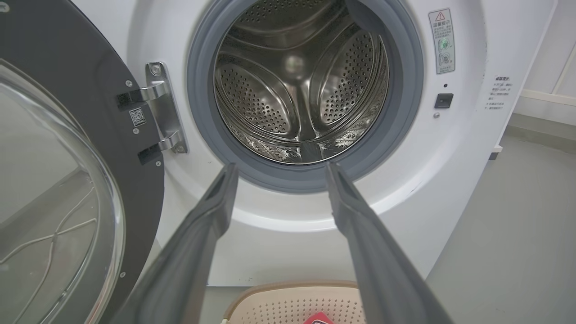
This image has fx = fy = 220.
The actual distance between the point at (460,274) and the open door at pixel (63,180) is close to 827 mm.
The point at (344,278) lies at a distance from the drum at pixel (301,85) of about 540 mm.
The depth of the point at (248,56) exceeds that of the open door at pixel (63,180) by 435 mm.
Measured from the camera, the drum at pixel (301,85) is 685 mm away.
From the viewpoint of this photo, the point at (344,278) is 525 mm away.
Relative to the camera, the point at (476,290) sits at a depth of 538 mm.
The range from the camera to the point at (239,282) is 540 mm.
